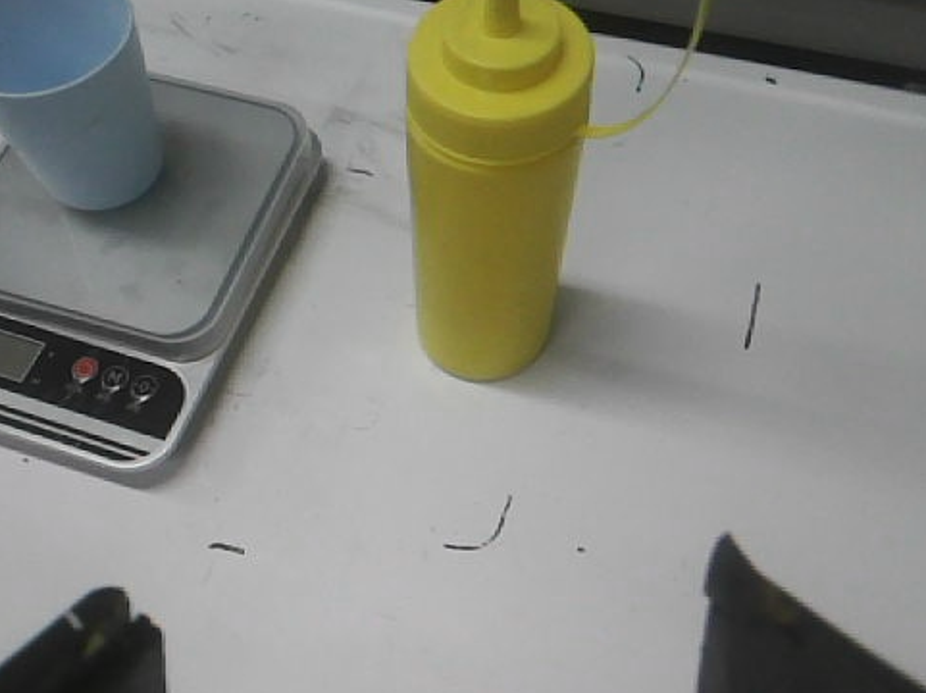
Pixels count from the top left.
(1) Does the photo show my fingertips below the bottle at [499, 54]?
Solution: Yes.
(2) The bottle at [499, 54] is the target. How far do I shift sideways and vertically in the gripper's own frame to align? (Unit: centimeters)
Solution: Go 2.4 cm right and 6.5 cm up.
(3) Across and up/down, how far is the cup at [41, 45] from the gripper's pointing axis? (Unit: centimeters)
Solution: Move 16.3 cm left and 6.5 cm up.
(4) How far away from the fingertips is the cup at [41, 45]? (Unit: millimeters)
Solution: Close to 382 mm.
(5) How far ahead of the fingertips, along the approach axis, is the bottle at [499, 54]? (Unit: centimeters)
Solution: I'd say 20.8 cm.
